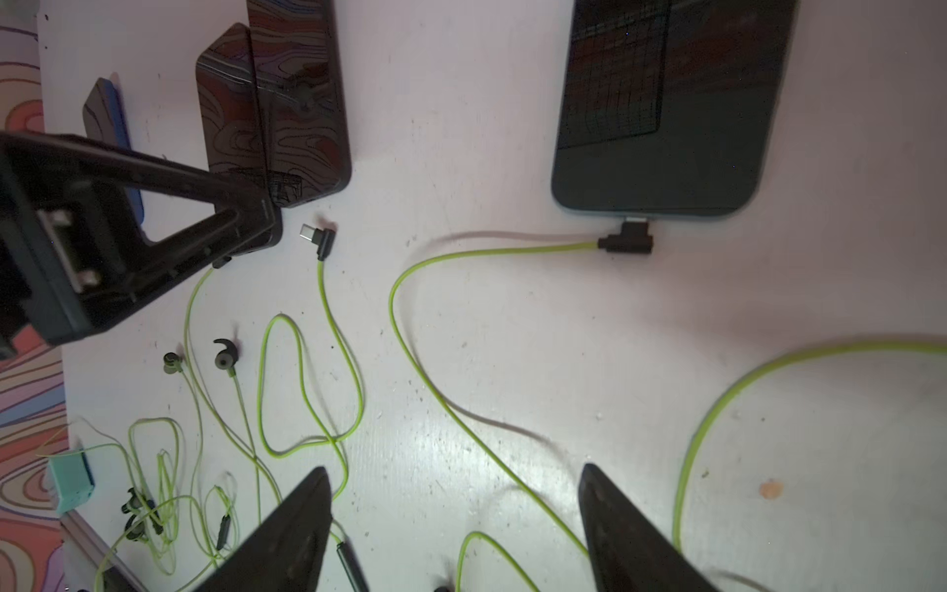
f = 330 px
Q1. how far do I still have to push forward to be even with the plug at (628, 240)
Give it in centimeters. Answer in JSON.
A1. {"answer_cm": 7.1}

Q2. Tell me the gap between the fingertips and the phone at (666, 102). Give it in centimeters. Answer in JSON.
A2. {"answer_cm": 14.9}

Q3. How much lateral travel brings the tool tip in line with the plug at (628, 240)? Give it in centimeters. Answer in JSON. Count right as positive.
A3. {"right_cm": 7.1}

